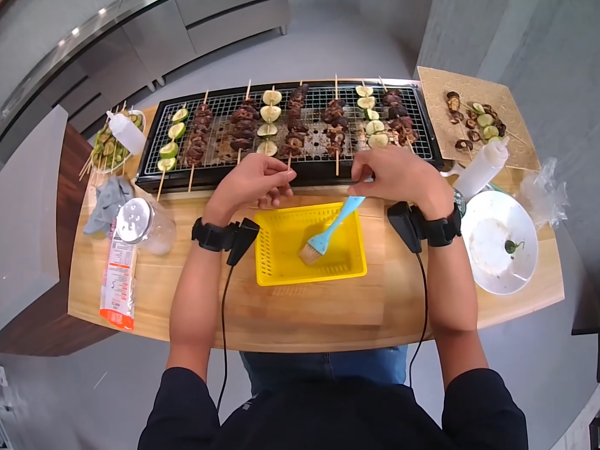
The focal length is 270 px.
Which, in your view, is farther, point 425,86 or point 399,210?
point 425,86

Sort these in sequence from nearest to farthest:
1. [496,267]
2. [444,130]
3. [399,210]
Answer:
[399,210] → [496,267] → [444,130]

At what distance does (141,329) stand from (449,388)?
21.34 inches

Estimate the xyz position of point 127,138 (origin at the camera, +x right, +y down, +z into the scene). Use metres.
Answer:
(-0.376, -0.178, 0.459)

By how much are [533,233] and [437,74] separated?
0.455 metres

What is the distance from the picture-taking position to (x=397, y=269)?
0.419 meters

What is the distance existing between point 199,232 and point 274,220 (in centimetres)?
14.6

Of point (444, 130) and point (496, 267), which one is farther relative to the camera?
point (444, 130)

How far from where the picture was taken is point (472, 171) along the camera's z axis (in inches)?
14.65

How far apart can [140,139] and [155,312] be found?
14.57 inches

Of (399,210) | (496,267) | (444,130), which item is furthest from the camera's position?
(444,130)

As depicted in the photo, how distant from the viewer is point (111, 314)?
431 millimetres

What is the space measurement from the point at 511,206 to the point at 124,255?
815 mm

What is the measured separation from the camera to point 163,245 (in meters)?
0.490

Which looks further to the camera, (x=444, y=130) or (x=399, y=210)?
(x=444, y=130)

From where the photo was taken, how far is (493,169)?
1.113ft

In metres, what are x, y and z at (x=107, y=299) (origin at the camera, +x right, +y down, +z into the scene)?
(-0.418, 0.167, 0.443)

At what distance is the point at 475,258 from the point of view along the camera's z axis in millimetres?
416

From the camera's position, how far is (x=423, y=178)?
0.868 feet

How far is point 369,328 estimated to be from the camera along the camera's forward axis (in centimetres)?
40.3

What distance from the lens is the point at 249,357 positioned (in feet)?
1.895

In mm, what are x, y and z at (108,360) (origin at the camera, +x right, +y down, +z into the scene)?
(-1038, 746, 1006)

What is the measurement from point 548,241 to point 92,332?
1.754m
